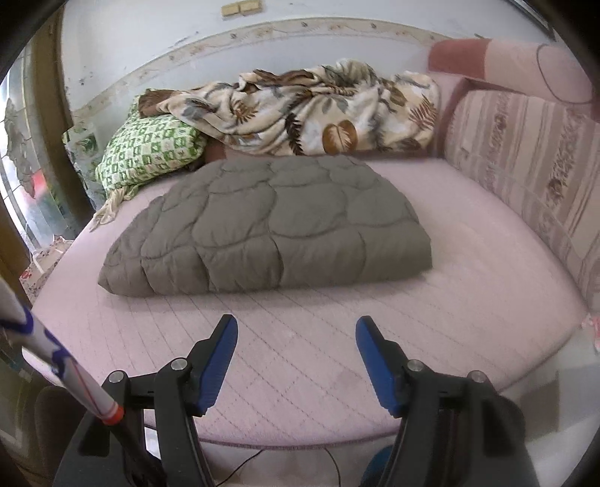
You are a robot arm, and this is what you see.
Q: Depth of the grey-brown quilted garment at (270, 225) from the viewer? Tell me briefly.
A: The camera is 27.3 centimeters from the grey-brown quilted garment at (270, 225).
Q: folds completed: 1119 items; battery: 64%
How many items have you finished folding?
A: 1119 items
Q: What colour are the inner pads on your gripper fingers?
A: Blue
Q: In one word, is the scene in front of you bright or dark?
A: Bright
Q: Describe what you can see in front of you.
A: A quilted item lies folded on a wide pink padded surface, like a bed or sofa. Behind it are a bunched-up blanket with a leaf print and a green and white pillow, with a striped cushion on the right. The two fingers of my gripper are at the bottom of the view, both empty.
